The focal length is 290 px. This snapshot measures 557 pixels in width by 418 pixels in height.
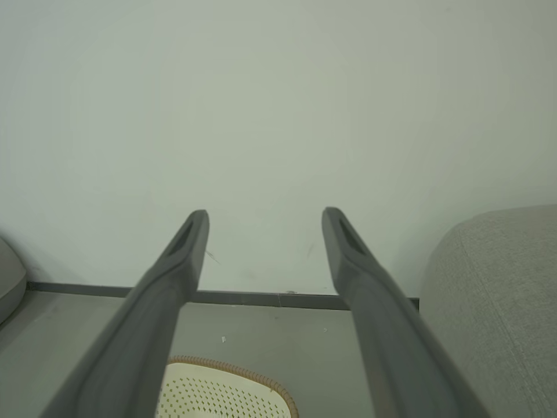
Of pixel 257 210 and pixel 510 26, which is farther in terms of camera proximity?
pixel 257 210

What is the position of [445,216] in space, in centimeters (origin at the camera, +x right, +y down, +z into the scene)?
(29.4, 1.2, 54.0)

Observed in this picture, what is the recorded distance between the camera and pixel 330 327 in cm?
68.8

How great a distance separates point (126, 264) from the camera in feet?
2.667

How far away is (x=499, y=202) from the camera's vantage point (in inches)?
19.98

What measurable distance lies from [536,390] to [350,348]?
1.449 feet

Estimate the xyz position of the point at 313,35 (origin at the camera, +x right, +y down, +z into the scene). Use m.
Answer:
(0.052, -0.256, 0.429)

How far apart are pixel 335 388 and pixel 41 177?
863 mm

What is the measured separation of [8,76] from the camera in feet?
1.857

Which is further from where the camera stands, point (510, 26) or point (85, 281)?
point (85, 281)

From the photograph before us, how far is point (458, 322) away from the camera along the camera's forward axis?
33.7cm

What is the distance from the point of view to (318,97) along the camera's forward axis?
474mm

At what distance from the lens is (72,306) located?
909 millimetres

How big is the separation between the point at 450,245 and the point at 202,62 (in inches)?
18.53

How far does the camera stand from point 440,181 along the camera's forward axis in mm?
508

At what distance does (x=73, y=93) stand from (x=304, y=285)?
66.6 centimetres

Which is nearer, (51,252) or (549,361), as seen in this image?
(549,361)
